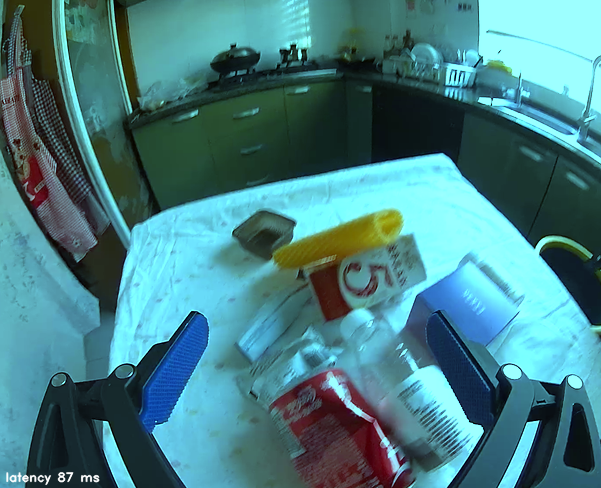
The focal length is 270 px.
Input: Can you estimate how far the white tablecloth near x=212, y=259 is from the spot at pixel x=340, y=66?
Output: Somewhere around 174.0 cm.
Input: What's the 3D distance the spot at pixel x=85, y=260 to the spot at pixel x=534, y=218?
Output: Estimated: 171.6 cm.
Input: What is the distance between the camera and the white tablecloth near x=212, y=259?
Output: I'd say 35.3 cm.
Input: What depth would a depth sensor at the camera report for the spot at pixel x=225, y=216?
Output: Maybe 40.1 cm.
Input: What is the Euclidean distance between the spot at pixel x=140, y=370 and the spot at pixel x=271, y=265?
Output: I'd say 26.6 cm.
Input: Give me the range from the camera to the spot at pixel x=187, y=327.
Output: It's roughly 9.5 cm from the lens.
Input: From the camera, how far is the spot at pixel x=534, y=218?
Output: 63.5 cm from the camera.
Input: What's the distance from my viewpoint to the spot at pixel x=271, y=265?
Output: 33.4 cm or so.
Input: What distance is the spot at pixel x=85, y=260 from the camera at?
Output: 86.5 cm, roughly.
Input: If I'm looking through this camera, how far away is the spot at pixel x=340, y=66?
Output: 152.0 cm, roughly.
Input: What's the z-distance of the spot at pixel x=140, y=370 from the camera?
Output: That's 6.8 cm.
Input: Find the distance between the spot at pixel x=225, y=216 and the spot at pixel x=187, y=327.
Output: 32.3 cm
